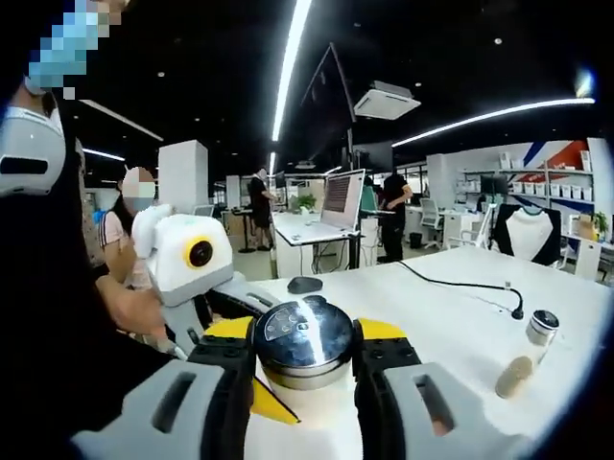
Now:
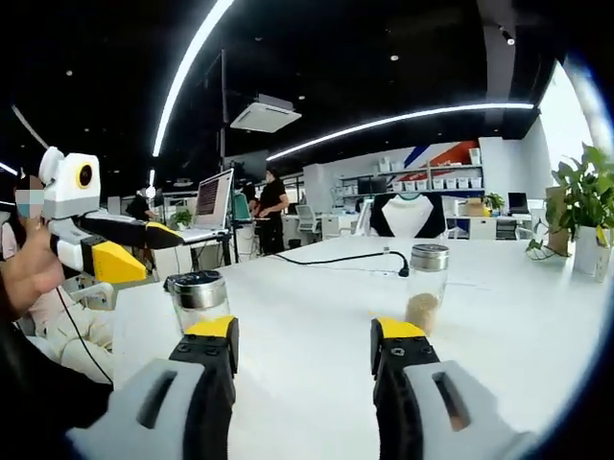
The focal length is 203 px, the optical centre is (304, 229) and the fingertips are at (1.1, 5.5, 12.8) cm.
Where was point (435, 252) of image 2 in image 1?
[548, 330]
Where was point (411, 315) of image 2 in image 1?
[507, 379]
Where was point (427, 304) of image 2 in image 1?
[523, 372]
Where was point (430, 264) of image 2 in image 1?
[541, 339]
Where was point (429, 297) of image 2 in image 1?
[527, 363]
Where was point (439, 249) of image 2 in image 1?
[552, 324]
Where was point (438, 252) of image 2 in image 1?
[550, 329]
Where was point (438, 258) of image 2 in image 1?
[549, 336]
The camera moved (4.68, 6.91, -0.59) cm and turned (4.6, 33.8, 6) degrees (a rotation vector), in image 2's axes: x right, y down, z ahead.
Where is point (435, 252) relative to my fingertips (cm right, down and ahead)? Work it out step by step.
In image 1: (548, 330)
Lens distortion: too large to triangulate
Estimated depth ≈ 20.7 cm
Right of the camera ≈ 15.9 cm
Down from the camera ≈ 2.8 cm
Offset = (right, down, depth) - fingertips = (15.9, 2.8, 20.7) - (1.1, 5.5, 12.8) = (14.8, -2.7, 7.9) cm
Is that point where the fingertips would close? no
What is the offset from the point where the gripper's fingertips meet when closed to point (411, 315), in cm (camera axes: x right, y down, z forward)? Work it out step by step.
In image 1: (507, 379)
Lens distortion: too large to triangulate
Estimated depth ≈ 23.1 cm
Right of the camera ≈ 14.6 cm
Down from the camera ≈ 11.8 cm
Offset = (right, down, depth) - fingertips = (14.6, 11.8, 23.1) - (1.1, 5.5, 12.8) = (13.5, 6.3, 10.3) cm
Is that point where the fingertips would close? no
